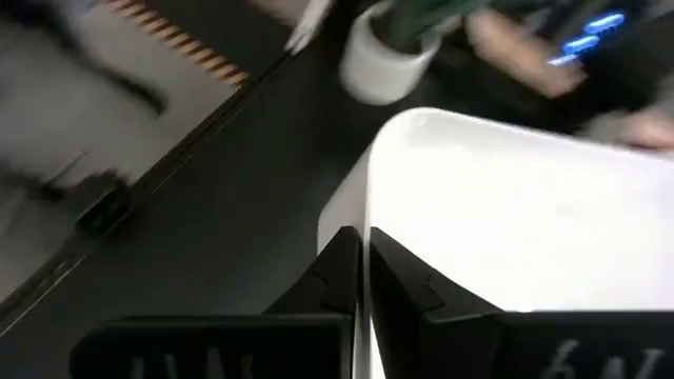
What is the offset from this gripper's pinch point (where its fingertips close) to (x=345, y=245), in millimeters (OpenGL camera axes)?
(-8, 4, 20)

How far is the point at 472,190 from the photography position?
0.19 meters

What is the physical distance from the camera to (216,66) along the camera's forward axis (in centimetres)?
43.8

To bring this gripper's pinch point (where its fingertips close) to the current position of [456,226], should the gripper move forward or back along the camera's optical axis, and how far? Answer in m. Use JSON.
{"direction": "forward", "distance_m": 0.082}

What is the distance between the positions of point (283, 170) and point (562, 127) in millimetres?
403

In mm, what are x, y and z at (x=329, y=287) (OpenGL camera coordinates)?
(-1, -19, -68)

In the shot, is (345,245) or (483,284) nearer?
(345,245)

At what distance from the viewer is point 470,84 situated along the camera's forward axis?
1.642ft

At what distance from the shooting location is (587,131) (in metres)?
0.47

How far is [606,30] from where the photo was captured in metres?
0.39

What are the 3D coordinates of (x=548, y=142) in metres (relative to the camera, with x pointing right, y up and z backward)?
(0.107, 0.024, -0.171)

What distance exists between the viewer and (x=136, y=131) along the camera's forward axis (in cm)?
39.9

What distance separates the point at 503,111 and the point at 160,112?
46.0 centimetres

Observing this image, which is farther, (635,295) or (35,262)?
(35,262)

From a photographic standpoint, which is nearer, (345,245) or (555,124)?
(345,245)

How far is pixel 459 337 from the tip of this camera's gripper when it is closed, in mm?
66

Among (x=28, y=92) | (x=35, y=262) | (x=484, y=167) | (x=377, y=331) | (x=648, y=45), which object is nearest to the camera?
(x=377, y=331)

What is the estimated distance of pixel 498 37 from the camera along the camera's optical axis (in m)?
0.54

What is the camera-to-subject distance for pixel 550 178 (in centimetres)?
18.9

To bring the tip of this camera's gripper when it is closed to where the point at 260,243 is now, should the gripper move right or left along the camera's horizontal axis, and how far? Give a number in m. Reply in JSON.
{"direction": "left", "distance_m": 0.086}

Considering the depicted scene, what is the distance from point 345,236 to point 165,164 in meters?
0.33

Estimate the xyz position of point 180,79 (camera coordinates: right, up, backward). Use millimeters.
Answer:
(-193, 139, -428)

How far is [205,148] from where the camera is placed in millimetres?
383

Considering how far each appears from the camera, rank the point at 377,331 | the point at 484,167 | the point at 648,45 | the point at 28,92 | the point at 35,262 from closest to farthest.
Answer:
the point at 377,331
the point at 484,167
the point at 35,262
the point at 648,45
the point at 28,92

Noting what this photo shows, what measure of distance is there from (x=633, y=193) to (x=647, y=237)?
33mm

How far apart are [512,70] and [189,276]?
20.73 inches

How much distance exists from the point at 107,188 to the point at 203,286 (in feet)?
0.39
